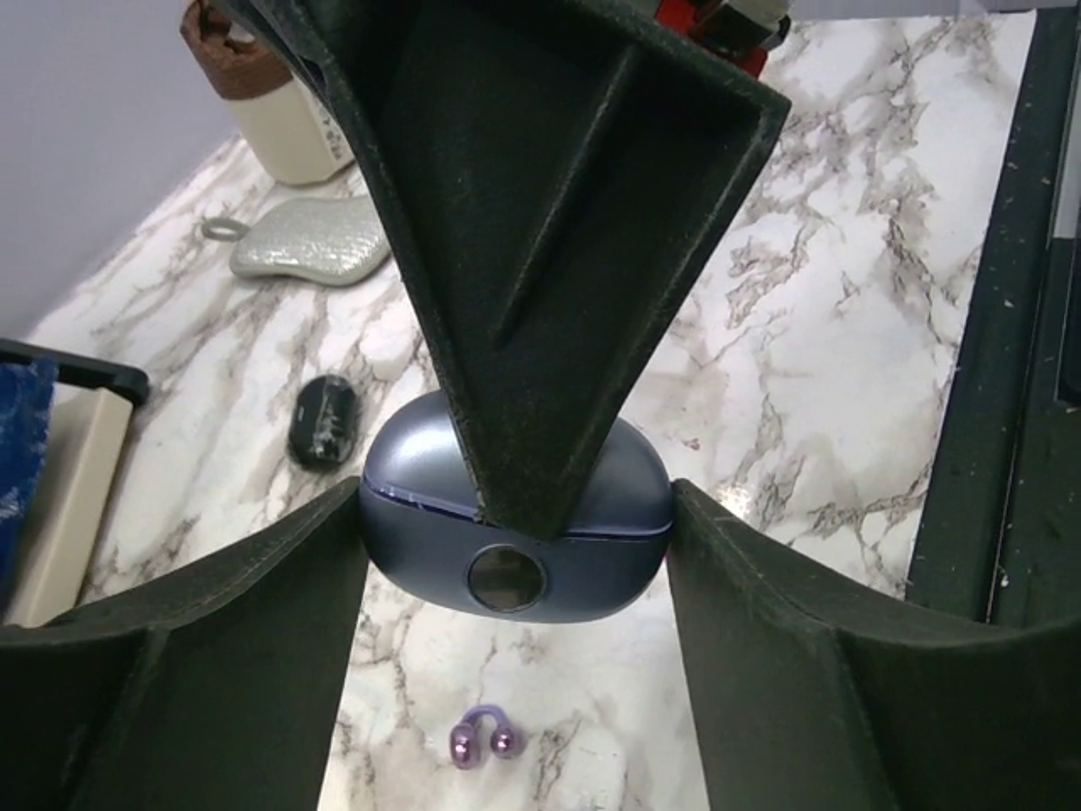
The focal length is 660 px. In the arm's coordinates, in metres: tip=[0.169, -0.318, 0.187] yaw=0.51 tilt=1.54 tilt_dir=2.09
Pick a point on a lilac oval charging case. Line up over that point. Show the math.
Lilac oval charging case: pixel (429, 539)
Spot straight below the gripper: (516, 496)
Offset right in the image ≈ -0.014 m
Offset up in the image ≈ -0.016 m
Image right, in the arm's axes = (cos(yaw), sin(yaw)) = (cos(0.51), sin(0.51)) = (0.873, 0.488)
Image up, in the arm's axes = (-sin(yaw), cos(yaw)) = (-0.488, 0.873)
Move = offset right * image right + offset up * image up = -0.014 * (0.873, 0.488) + (-0.016) * (-0.488, 0.873) = (-0.004, -0.021) m
New position = tip + move = (0.169, -0.318) + (-0.004, -0.021) = (0.165, -0.339) m
Length of the move = sqrt((-0.004)^2 + (-0.021)^2) = 0.021 m
Lined up before the move (within 0.02 m)? 0.021 >= 0.02, so no
